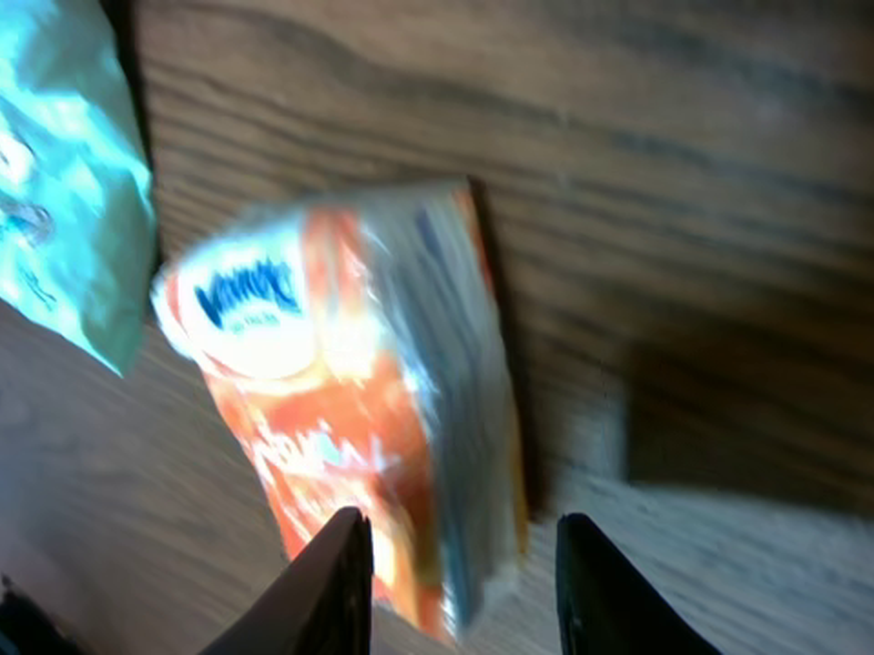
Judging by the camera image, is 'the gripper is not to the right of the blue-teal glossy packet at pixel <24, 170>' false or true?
false

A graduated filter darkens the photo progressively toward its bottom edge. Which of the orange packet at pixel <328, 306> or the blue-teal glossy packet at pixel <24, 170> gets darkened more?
the orange packet

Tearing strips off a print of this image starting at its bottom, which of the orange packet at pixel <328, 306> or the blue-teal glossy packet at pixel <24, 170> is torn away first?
the orange packet

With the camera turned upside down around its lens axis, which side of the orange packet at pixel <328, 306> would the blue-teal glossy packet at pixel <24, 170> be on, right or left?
right

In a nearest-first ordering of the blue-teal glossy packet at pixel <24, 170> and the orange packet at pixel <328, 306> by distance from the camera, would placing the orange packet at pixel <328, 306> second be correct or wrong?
wrong

